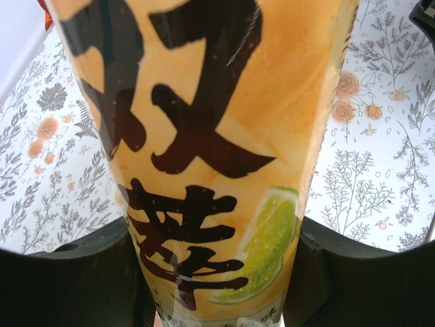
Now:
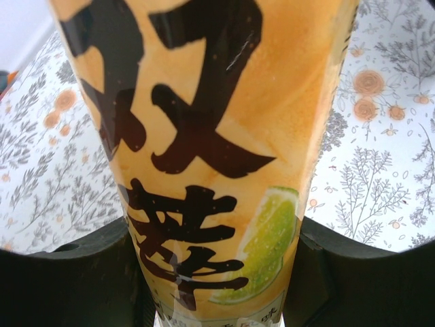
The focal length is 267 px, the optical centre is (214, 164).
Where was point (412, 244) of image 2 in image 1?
[401, 244]
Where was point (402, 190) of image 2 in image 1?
[385, 189]
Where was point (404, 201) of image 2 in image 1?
[389, 201]
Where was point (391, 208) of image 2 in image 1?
[376, 208]
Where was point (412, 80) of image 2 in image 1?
[387, 77]
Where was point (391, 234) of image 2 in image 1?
[378, 235]
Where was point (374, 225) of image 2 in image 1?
[361, 228]
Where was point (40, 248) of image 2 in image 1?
hidden
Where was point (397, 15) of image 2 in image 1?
[365, 14]
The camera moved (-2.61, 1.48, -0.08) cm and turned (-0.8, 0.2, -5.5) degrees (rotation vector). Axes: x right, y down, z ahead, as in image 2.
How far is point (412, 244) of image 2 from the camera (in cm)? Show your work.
In image 1: (401, 244)
Lens distortion: small
With the camera's turn undone = (401, 244) rotated by (0.8, -0.2, 5.5) degrees = (390, 257)
Disparity in x = 390 - 412 = -22 px
Pixels from centre = 390 - 214 = 176 px
Depth = (focal length · move right - pixels from centre · move ahead) / disparity = (267 · (-2.61) - 176 · (-0.08)) / (-22) = (-696.87 - (-14.08)) / (-22) = -682.79 / (-22) = 31.0 cm
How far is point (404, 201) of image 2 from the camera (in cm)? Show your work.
In image 1: (389, 201)
Lens distortion: small
With the camera's turn undone = (389, 201) rotated by (0.8, -0.2, 5.5) degrees = (383, 214)
Disparity in x = 383 - 404 = -21 px
Pixels from centre = 383 - 214 = 169 px
Depth = (focal length · move right - pixels from centre · move ahead) / disparity = (267 · (-2.61) - 169 · (-0.08)) / (-21) = (-696.87 - (-13.52)) / (-21) = -683.35 / (-21) = 32.5 cm
